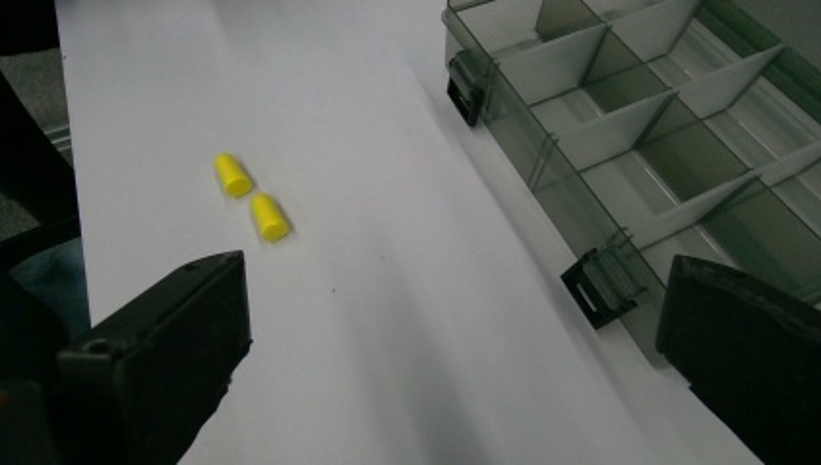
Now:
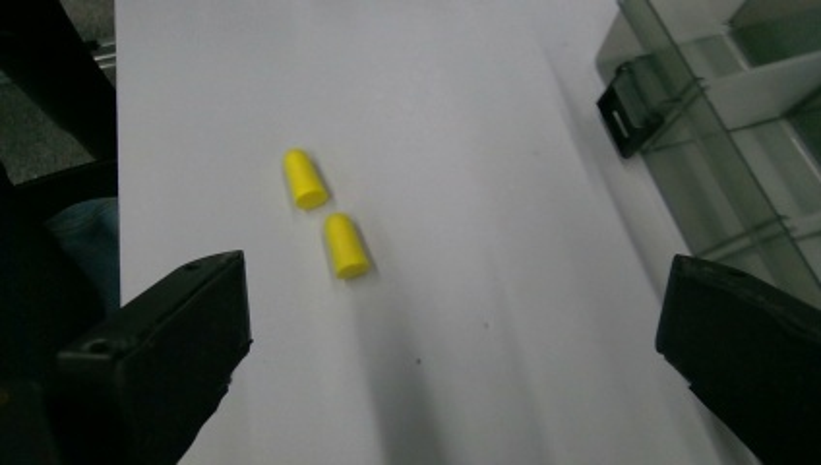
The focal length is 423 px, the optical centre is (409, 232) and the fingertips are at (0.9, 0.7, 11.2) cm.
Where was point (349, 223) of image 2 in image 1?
[269, 199]
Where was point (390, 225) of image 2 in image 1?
[303, 198]
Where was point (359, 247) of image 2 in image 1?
[279, 215]
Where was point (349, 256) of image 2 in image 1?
[270, 220]
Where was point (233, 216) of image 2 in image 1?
[178, 210]
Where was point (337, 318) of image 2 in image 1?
[267, 270]
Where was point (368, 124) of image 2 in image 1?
[279, 129]
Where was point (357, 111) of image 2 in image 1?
[269, 120]
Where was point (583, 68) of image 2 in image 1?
[437, 72]
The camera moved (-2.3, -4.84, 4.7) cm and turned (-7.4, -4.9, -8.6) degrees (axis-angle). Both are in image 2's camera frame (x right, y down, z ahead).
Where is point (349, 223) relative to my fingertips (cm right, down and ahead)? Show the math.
Same point in image 1: (269, 199)
Lens distortion: small
Without the rotation = (269, 199) rotated by (7.4, 4.9, 8.6) degrees = (316, 127)
Parallax in y = 127 − 223 = -96 px
Pixels from centre = 127 − 232 = -105 px
Depth = (focal length × move down − pixels from centre × move ahead) ÷ parallax = (423 × (-4.84) − (-105) × 4.7) ÷ (-96) = (-2047.32 − (-493.5)) ÷ (-96) = -1553.82 ÷ (-96) = 16.2 cm
Right of the camera = (x − centre x) × depth ÷ focal length = (349 − 409) × 16.2 ÷ 423 = -2.3 cm
Down from the camera = (y − centre y) × depth ÷ focal length = (223 − 232) × 16.2 ÷ 423 = -0.3 cm
Offset = (right, down, depth) − fingertips = (-2.3, -0.3, 16.2) − (0.9, 0.7, 11.2) = (-3.2, -1.0, 5.0) cm
Between the fingers? no
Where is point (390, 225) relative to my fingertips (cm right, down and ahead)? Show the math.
Same point in image 1: (303, 198)
Lens distortion: small
Without the rotation = (303, 198) rotated by (7.4, 4.9, 8.6) degrees = (349, 130)
Parallax in y = 130 − 225 = -95 px
Pixels from centre = 130 − 232 = -102 px
Depth = (focal length × move down − pixels from centre × move ahead) ÷ parallax = (423 × (-4.84) − (-102) × 4.7) ÷ (-95) = (-2047.32 − (-479.4)) ÷ (-95) = -1567.92 ÷ (-95) = 16.5 cm
Right of the camera = (x − centre x) × depth ÷ focal length = (390 − 409) × 16.5 ÷ 423 = -0.7 cm
Down from the camera = (y − centre y) × depth ÷ focal length = (225 − 232) × 16.5 ÷ 423 = -0.3 cm
Offset = (right, down, depth) − fingertips = (-0.7, -0.3, 16.5) − (0.9, 0.7, 11.2) = (-1.6, -1.0, 5.3) cm
Between the fingers? no
